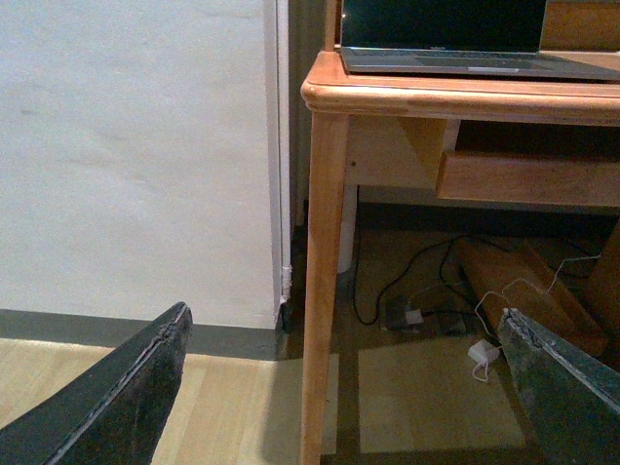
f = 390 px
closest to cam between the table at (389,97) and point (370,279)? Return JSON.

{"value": "table at (389,97)"}

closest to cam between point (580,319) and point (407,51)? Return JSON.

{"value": "point (407,51)"}

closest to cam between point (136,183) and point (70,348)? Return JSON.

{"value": "point (136,183)"}

